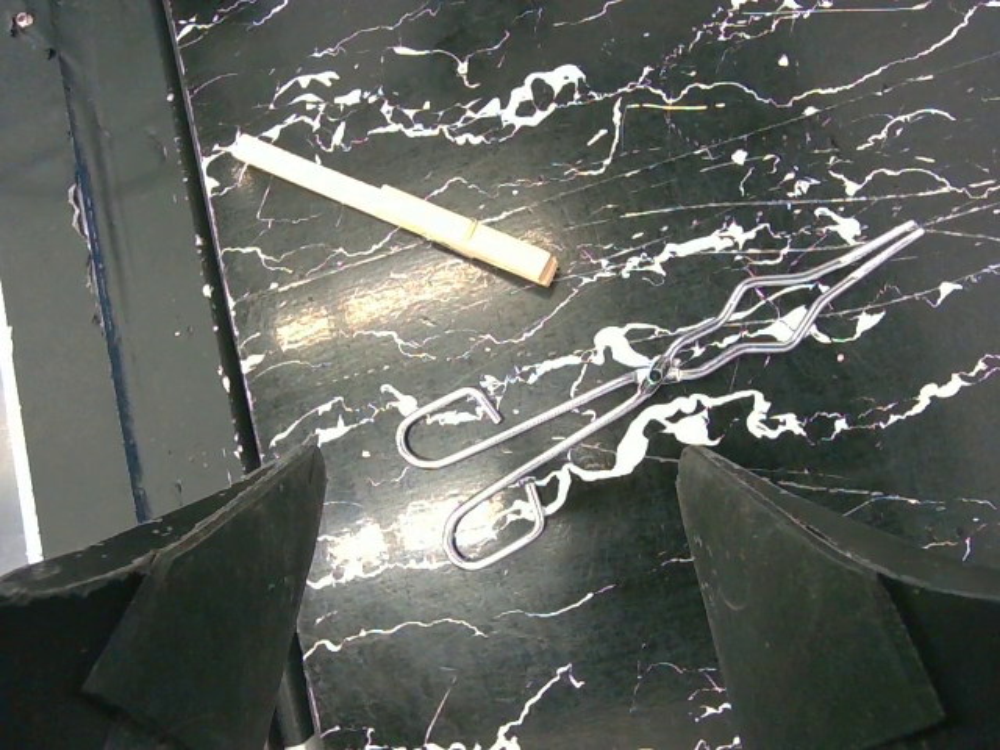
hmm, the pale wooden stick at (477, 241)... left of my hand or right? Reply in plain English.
I'd say left.
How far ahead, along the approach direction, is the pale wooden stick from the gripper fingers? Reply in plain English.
143 millimeters forward.
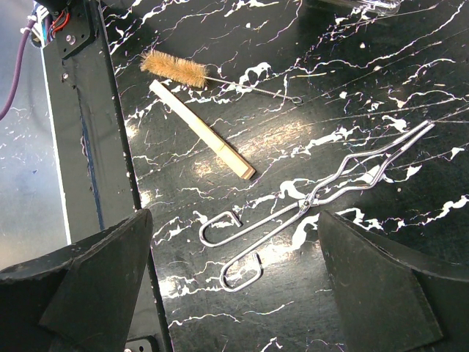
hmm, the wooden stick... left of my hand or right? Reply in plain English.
I'd say left.
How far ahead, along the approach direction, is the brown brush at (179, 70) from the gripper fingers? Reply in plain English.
224 millimeters forward.
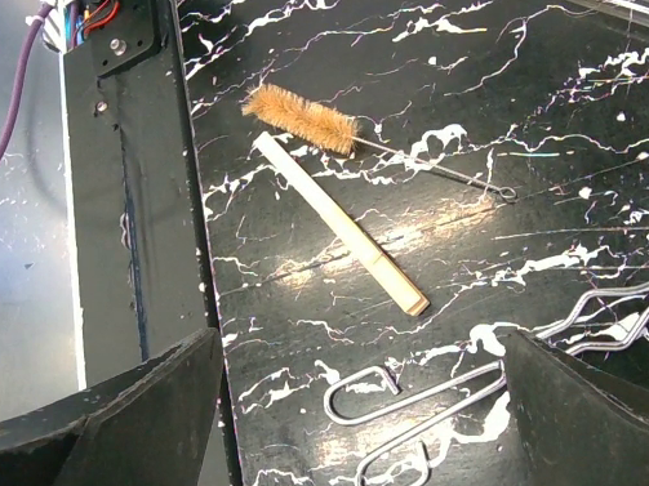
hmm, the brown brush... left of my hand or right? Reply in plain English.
I'd say left.
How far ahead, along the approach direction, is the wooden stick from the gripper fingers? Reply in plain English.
134 millimeters forward.
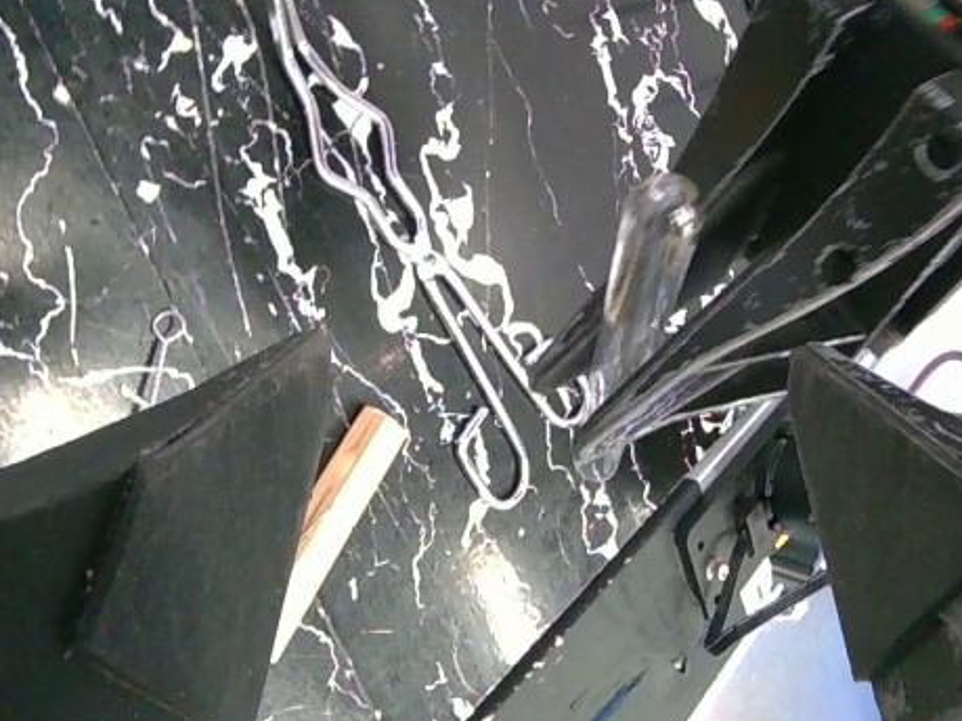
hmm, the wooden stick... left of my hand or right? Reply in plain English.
I'd say left.
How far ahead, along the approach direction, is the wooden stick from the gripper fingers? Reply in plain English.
46 millimeters forward.
